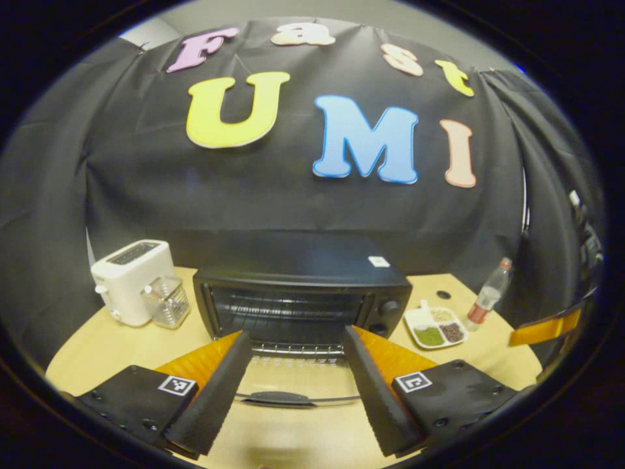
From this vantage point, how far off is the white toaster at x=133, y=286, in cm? It's roughly 30.5 cm from the lens.
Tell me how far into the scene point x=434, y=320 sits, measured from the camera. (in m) Around 0.427 m.
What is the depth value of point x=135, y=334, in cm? Looks like 28.9 cm.
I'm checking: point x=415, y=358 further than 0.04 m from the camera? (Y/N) Y
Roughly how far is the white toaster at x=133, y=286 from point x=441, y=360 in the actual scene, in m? Looks like 0.686 m.
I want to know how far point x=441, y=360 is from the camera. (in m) Approximately 0.300 m.
